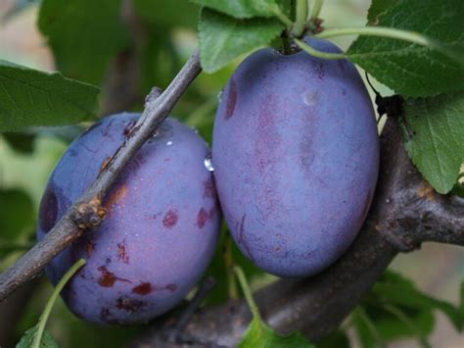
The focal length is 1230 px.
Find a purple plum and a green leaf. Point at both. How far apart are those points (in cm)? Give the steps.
Purple plum: pixel (295, 159), depth ≈ 26.1 cm
Green leaf: pixel (231, 37), depth ≈ 24.5 cm
Offset across the image ≈ 2.7 cm
Depth offset = 26.1 - 24.5 = 1.6 cm
Straight-line distance = √(offset across the image² + depth offset²) = √(2.7² + 1.6²) = 3.1 cm
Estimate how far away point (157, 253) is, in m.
0.275
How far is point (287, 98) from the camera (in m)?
0.261
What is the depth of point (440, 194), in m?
0.270
